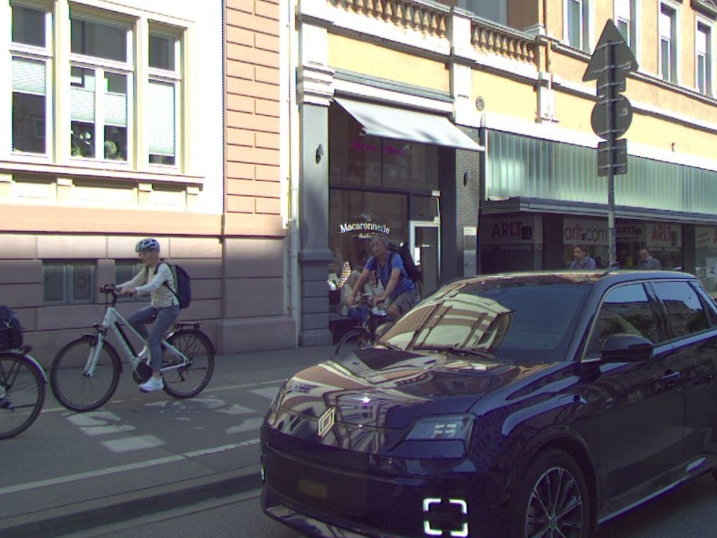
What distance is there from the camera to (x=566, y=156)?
17.7 meters

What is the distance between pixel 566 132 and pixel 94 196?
38.2 ft

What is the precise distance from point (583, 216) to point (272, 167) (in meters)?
9.47

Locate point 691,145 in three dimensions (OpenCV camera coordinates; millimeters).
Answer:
(10037, -3618, 23050)

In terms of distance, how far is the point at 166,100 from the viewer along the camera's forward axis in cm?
1096

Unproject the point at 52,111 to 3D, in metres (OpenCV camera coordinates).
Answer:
(-4.13, -2.04, 9.62)

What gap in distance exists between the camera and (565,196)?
17.8 metres

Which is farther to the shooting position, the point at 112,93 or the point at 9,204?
the point at 112,93

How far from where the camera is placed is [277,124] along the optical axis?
11986mm

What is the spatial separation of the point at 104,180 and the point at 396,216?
8304mm

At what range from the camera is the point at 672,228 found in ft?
71.6

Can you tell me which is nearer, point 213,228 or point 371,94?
point 213,228

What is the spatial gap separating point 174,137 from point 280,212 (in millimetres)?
2127

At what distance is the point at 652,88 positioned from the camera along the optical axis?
2134 centimetres

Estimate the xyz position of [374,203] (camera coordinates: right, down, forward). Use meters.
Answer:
(0.35, -1.51, 17.55)

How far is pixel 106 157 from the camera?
34.3 ft

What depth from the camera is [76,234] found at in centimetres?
973

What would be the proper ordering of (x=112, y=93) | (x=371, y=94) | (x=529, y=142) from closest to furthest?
1. (x=112, y=93)
2. (x=371, y=94)
3. (x=529, y=142)

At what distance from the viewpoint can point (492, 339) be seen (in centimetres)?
560

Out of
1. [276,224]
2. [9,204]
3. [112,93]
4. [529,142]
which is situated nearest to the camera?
[9,204]

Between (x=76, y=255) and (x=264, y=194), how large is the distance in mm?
3260

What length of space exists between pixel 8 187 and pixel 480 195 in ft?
31.4

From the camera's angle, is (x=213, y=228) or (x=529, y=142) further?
(x=529, y=142)
